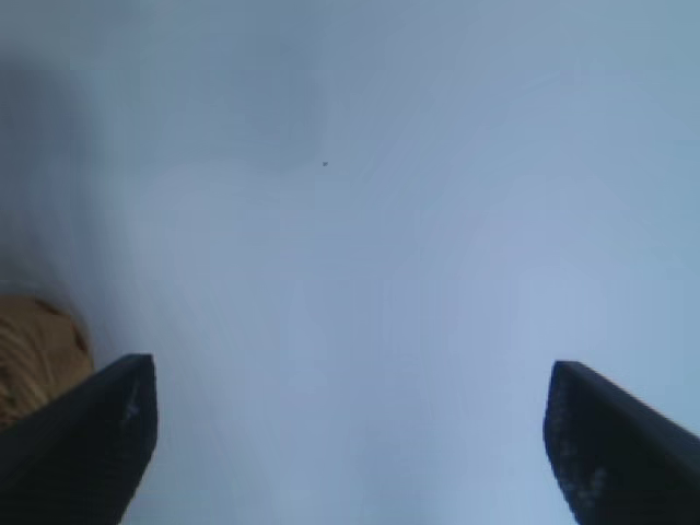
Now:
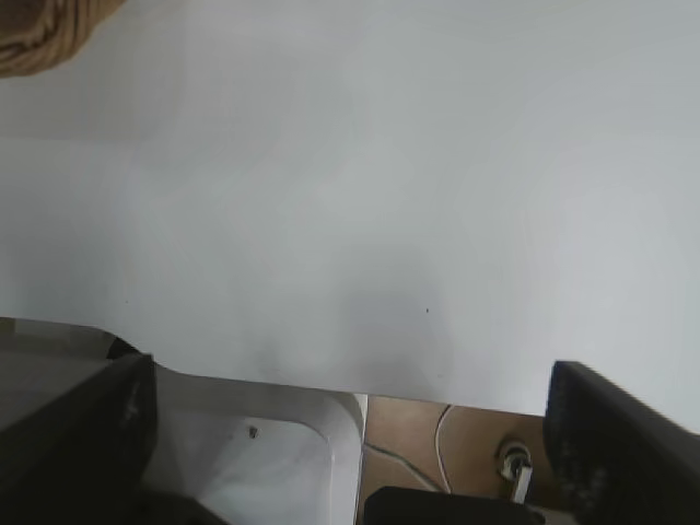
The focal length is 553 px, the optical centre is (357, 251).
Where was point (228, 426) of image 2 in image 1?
out of view
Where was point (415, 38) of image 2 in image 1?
[362, 510]
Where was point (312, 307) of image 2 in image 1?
out of view
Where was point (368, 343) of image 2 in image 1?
out of view
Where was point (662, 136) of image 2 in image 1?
out of view
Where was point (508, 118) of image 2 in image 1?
out of view
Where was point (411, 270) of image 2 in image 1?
out of view
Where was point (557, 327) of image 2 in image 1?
out of view
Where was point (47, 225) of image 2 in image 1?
out of view
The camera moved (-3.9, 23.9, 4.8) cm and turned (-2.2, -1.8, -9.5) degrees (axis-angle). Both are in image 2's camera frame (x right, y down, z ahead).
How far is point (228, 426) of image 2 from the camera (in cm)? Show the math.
Same point in image 1: out of view, so can't triangulate
Estimated depth ≈ 46.3 cm
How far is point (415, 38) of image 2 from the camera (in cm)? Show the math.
Same point in image 1: (362, 510)
Lens distortion: small
With the camera's turn undone = (362, 510) rotated by (2.2, 1.8, 9.5) degrees = (339, 483)
Disparity in y = 483 − 38 = 445 px
Pixels from centre = 483 − 251 = 232 px
Depth = (focal length × move down − pixels from centre × move ahead) / disparity = (553 × 23.9 − 232 × 4.8) / 445 = (13216.7 − 1113.6) / 445 = 12103.1 / 445 = 27.2 cm
